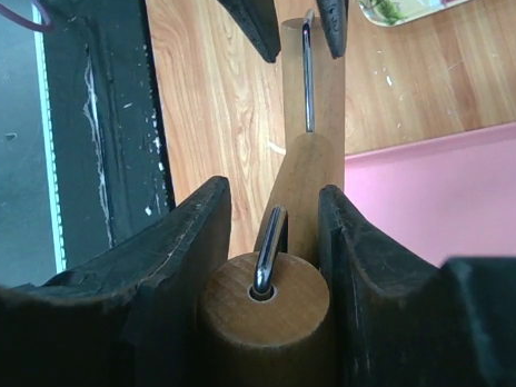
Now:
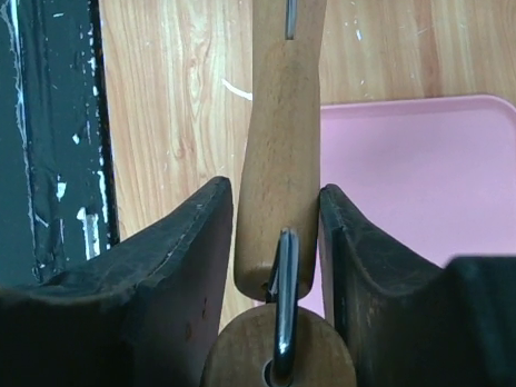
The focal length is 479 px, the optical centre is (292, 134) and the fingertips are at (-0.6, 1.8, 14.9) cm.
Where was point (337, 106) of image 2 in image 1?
[376, 151]
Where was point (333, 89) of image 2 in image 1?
[370, 136]
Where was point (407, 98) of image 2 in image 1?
[446, 134]
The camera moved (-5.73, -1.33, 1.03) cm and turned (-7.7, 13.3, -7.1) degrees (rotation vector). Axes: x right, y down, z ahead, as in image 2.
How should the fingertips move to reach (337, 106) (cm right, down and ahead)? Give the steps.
Same point in image 1: (376, 151)
Lens distortion: small
Without the rotation = (376, 151) rotated by (7.7, -13.3, 7.1) degrees = (265, 90)
Disparity in x = 265 - 337 = -72 px
Pixels from centre = 265 - 292 = -27 px
Depth = (focal length * move right - pixels from centre * move ahead) / disparity = (479 * (-5.73) - (-27) * 1.03) / (-72) = (-2744.67 - (-27.81)) / (-72) = -2716.86 / (-72) = 37.7 cm
Right of the camera = (x - centre x) * depth / focal length = (337 - 292) * 37.7 / 479 = 3.5 cm
Down from the camera = (y - centre y) * depth / focal length = (106 - 134) * 37.7 / 479 = -2.2 cm
From the fingertips = (right, down, depth) - fingertips = (3.5, -2.2, 37.7) - (-0.6, 1.8, 14.9) = (4.1, -4.0, 22.8) cm
If I closed now, would that point be between the fingertips? no
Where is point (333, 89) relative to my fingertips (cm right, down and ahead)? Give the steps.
Same point in image 1: (370, 136)
Lens distortion: small
Without the rotation = (370, 136) rotated by (7.7, -13.3, 7.1) degrees = (262, 74)
Disparity in x = 262 - 333 = -71 px
Pixels from centre = 262 - 292 = -30 px
Depth = (focal length * move right - pixels from centre * move ahead) / disparity = (479 * (-5.73) - (-30) * 1.03) / (-71) = (-2744.67 - (-30.9)) / (-71) = -2713.77 / (-71) = 38.2 cm
Right of the camera = (x - centre x) * depth / focal length = (333 - 292) * 38.2 / 479 = 3.3 cm
Down from the camera = (y - centre y) * depth / focal length = (89 - 134) * 38.2 / 479 = -3.6 cm
From the fingertips = (right, down, depth) - fingertips = (3.3, -3.6, 38.2) - (-0.6, 1.8, 14.9) = (3.9, -5.4, 23.3) cm
If I closed now, would that point be between the fingertips? no
